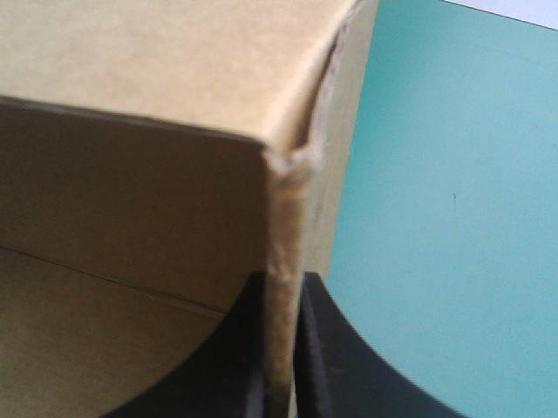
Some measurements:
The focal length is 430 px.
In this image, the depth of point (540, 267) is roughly 255 millimetres.
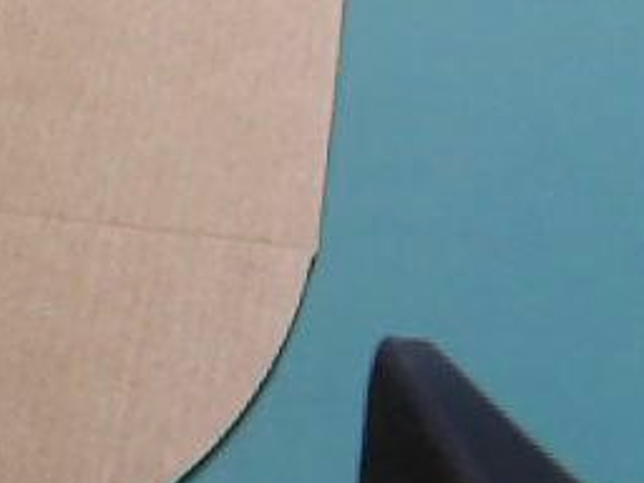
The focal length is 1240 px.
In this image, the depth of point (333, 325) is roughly 294 millimetres.
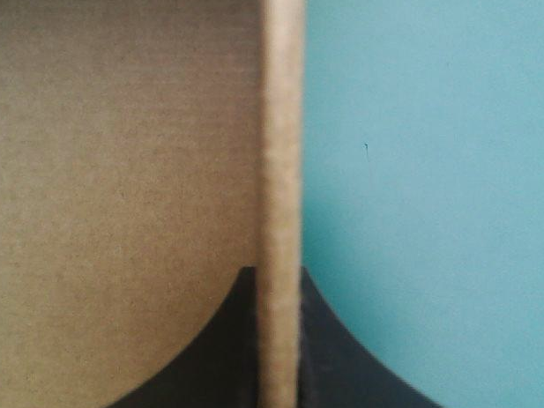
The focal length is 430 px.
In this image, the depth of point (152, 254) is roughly 153 millimetres.
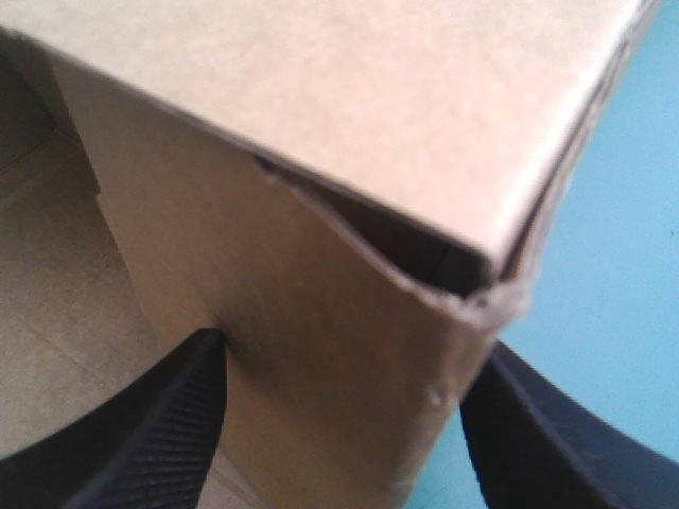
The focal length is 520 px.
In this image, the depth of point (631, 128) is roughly 308 millimetres.
